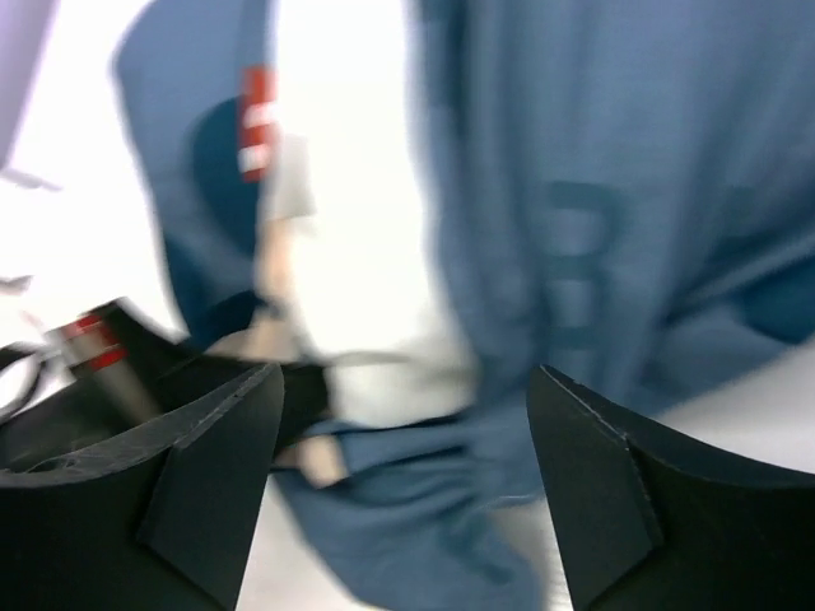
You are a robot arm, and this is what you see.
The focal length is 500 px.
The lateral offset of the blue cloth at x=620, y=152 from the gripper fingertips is 7cm to the right.
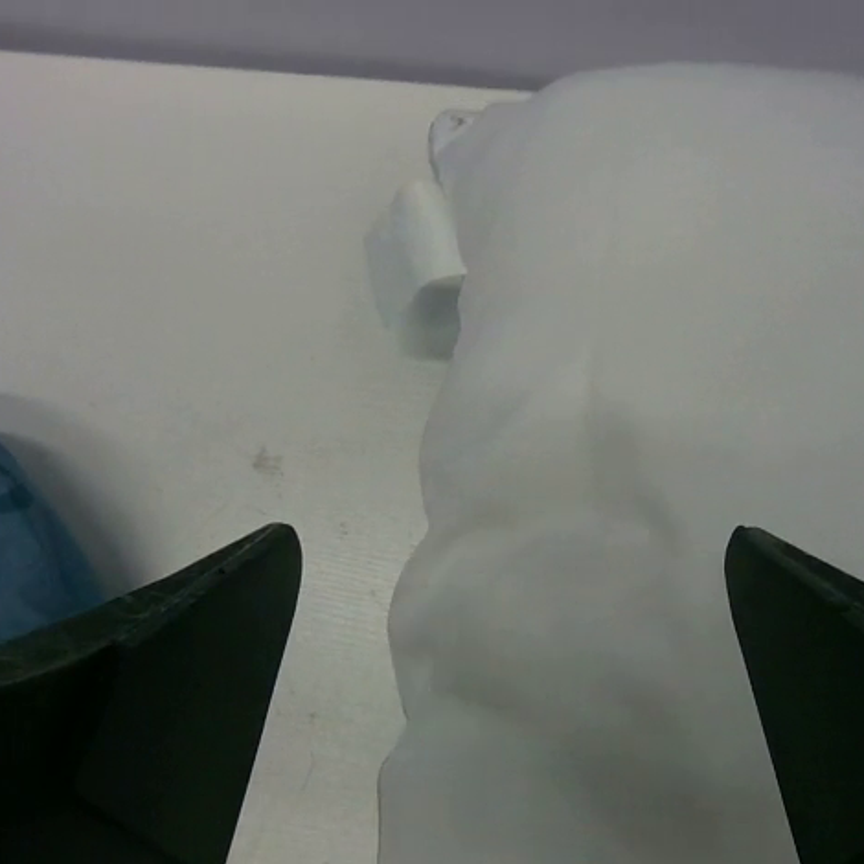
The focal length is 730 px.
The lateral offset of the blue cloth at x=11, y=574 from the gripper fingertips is 21cm to the left.
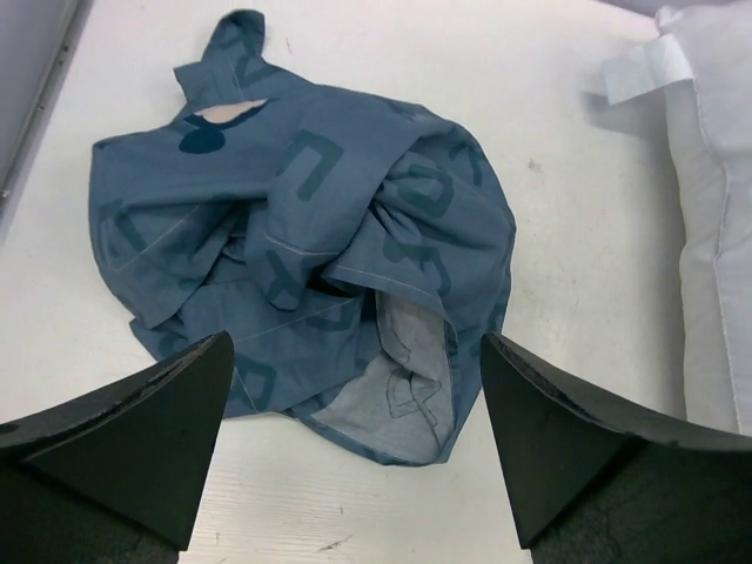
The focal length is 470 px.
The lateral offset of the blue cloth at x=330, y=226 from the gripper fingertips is 2cm to the left.
